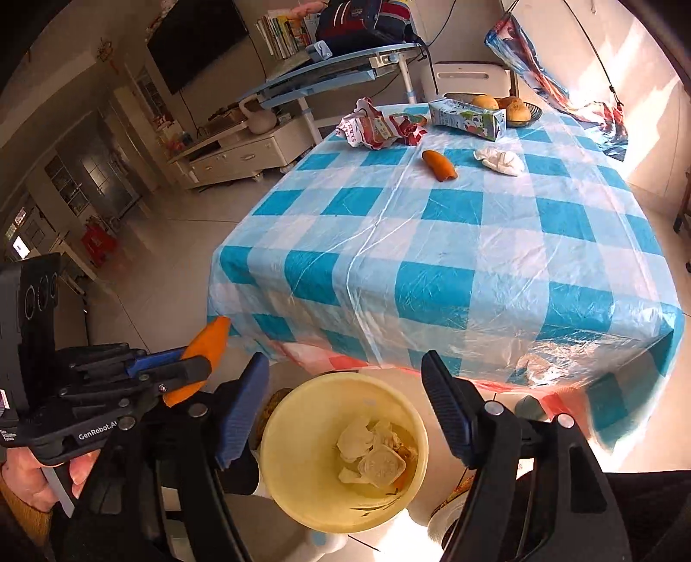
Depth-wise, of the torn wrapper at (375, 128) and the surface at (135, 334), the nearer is the torn wrapper at (375, 128).
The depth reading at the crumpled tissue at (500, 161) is twenty-four centimetres.
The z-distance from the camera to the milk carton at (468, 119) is thirty centimetres.
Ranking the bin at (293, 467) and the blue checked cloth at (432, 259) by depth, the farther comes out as the bin.
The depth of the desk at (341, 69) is seventy-five centimetres.
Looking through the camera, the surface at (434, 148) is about thirty-two centimetres away.
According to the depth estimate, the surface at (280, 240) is twenty-seven centimetres from the camera.
